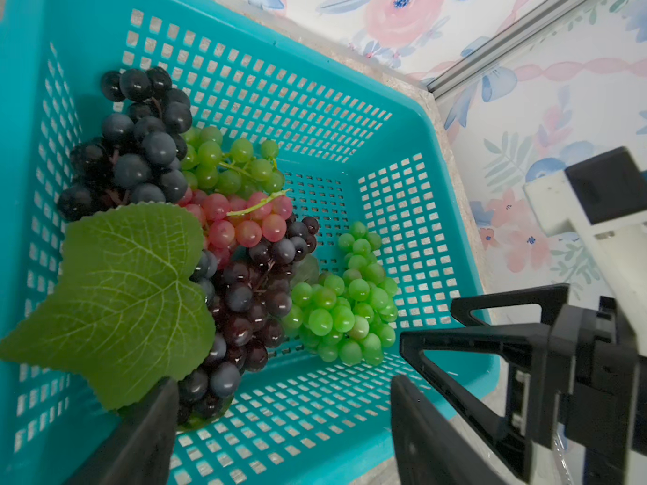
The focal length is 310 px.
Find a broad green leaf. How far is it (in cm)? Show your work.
Pixel: (120, 293)
Edges: (61, 267), (207, 354)
Span in the image = √((207 − 61)² + (354 − 267)²) = 170 px
Physical span ≈ 7.0 cm
Depth = focal length × physical span ÷ span in the image = 310 × 7.0 ÷ 170 = 12.8 cm
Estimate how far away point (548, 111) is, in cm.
54.0
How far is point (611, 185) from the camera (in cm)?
15.8
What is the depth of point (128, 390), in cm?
12.2
